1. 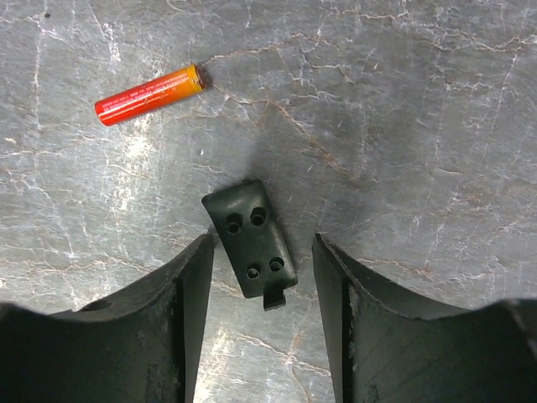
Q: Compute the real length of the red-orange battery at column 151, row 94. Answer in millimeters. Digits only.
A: 46
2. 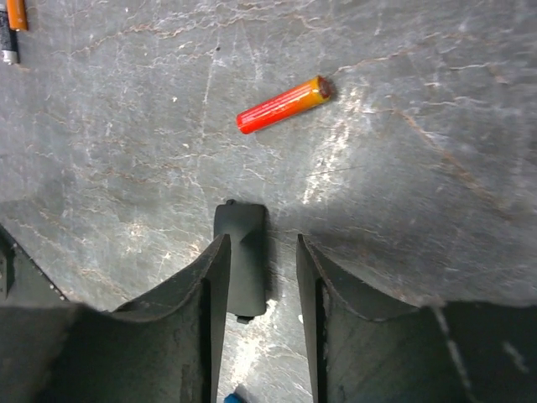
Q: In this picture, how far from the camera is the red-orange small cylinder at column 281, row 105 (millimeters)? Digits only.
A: 136
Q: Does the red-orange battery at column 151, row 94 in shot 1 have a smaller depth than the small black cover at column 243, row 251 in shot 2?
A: Yes.
